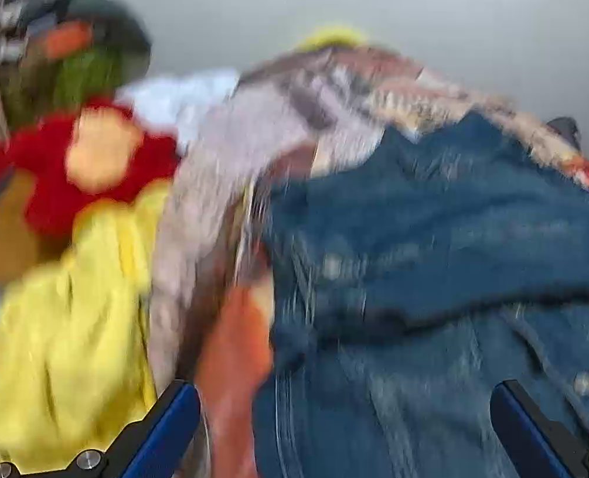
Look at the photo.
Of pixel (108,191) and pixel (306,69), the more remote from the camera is pixel (306,69).
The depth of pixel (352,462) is 19.6 centimeters.
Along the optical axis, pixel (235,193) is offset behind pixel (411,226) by 8.2 centimeters.
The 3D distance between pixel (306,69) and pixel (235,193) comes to 40.4 centimeters.
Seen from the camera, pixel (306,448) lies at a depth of 20.8 centimeters.
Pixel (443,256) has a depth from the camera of 32.6 centimeters.
